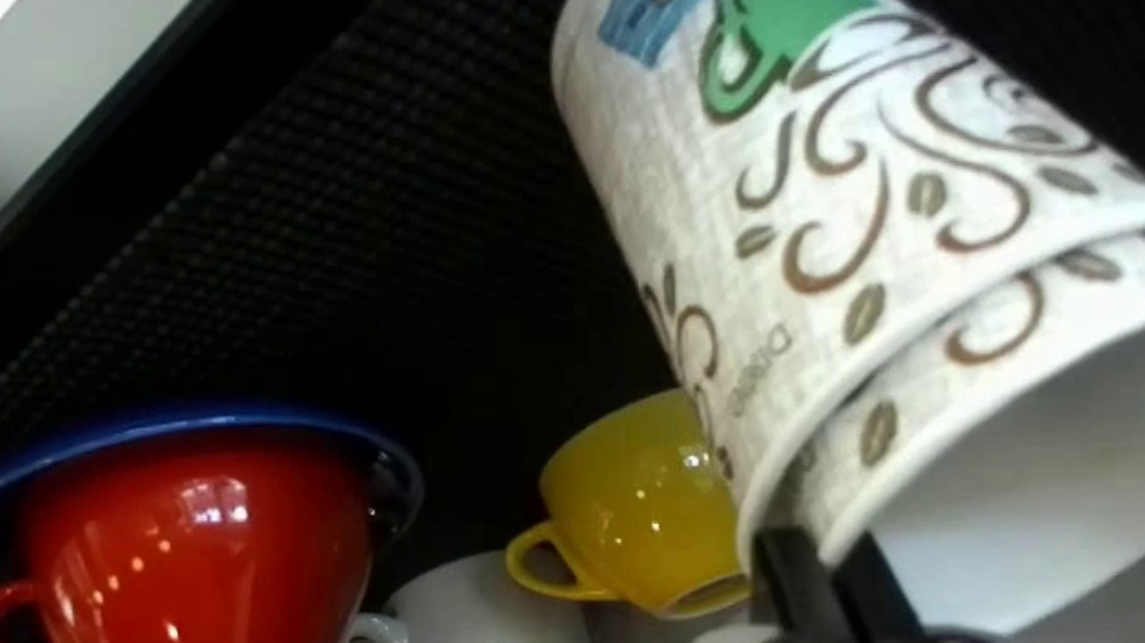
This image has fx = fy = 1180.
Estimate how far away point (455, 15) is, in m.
0.221
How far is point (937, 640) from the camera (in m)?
0.131
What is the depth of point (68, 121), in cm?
22.1
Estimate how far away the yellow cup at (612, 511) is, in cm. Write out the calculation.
Physical size ≈ 6.8 cm
Edges: (585, 429), (645, 611)
Size in the image = √((645 − 585)² + (611 − 429)²) = 192 px
Depth = focal length × physical size / size in the image = 1180 × 6.8 / 192 = 41.8 cm
